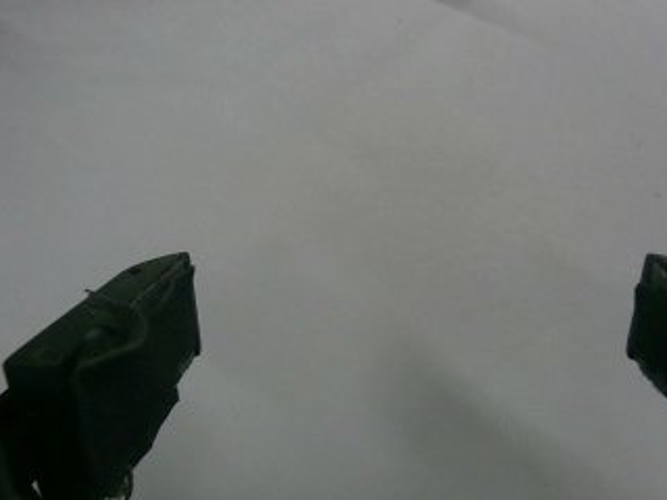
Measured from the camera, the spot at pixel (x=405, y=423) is 14.2cm away.
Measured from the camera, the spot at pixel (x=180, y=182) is 19.5cm away.
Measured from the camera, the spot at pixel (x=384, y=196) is 18.4cm away.
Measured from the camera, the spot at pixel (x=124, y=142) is 20.8cm away.
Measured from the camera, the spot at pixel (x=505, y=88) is 20.9cm away.
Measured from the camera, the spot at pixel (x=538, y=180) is 18.3cm away.
